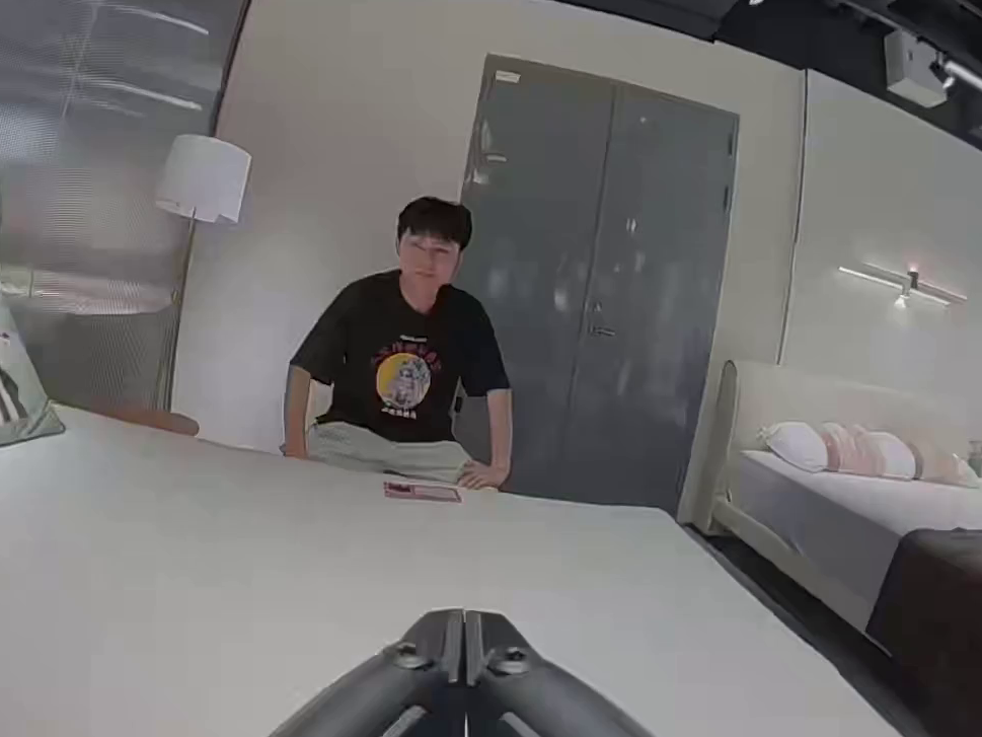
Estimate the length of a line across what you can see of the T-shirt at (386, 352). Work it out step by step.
Physical span ≈ 60.8 cm
Edge pixels: (311, 332), (508, 386)
Span in the image = sqrt((508 - 311)^2 + (386 - 332)^2) = 204 px
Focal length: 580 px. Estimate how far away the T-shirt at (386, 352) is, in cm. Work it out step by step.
Distance = focal length * physical span / span in the image = 580 * 60.8 / 204 = 172.9 cm
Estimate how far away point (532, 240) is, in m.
2.857
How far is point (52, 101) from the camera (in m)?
1.450
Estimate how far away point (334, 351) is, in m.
1.653
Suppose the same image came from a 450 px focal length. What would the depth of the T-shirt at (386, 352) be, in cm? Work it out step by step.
Distance = focal length * physical span / span in the image = 450 * 60.8 / 204 = 134.1 cm
